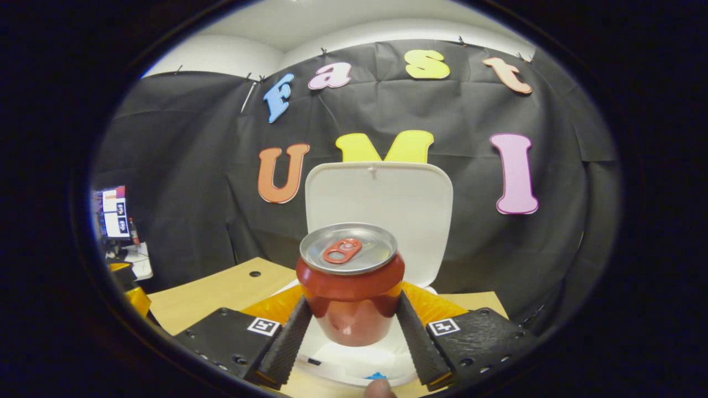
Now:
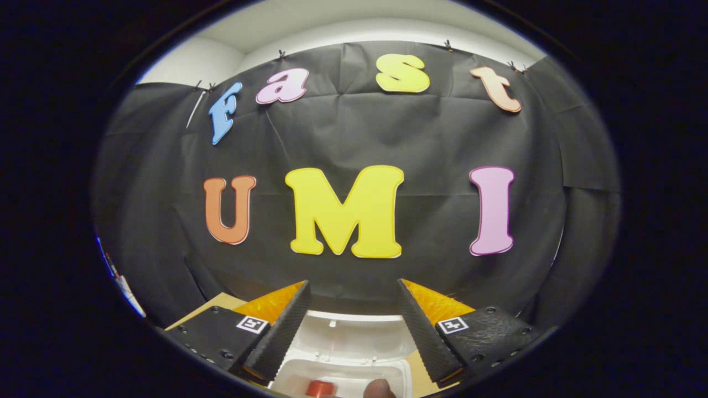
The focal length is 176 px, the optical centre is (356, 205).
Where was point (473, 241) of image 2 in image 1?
[499, 199]
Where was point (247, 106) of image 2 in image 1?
[300, 92]
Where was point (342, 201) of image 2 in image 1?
[382, 158]
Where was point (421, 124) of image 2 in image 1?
[445, 101]
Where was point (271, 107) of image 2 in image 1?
[322, 91]
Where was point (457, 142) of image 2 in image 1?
[477, 115]
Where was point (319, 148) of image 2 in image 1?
[364, 119]
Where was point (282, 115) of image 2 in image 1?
[332, 97]
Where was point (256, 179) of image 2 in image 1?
[310, 146]
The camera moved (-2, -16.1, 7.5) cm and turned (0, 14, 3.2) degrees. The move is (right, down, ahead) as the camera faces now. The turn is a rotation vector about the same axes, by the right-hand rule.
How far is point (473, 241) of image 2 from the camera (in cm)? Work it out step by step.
Same point in image 1: (499, 199)
Lens distortion: too large to triangulate
Depth ~ 42.6 cm
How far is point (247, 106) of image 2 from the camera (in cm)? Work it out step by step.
Same point in image 1: (300, 92)
Lens distortion: too large to triangulate
Depth ~ 52.5 cm
